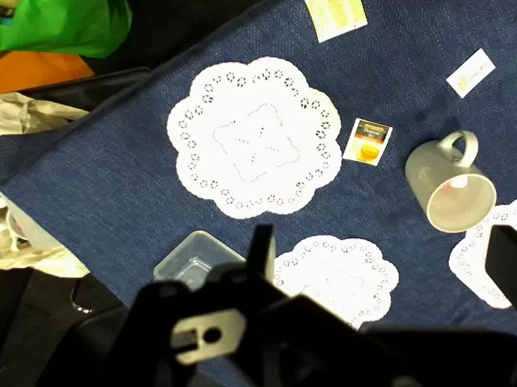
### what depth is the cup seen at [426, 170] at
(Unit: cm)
Close to 53.7 cm.

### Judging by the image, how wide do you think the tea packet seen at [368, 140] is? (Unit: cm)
5.7 cm wide.

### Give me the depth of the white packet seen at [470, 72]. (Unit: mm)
Roughly 542 mm from the viewpoint.

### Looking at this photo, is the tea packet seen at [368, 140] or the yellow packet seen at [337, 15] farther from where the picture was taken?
I'd go with the tea packet.

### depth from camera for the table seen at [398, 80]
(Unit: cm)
54.1 cm.

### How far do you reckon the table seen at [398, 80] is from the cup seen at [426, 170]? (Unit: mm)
I get 128 mm.

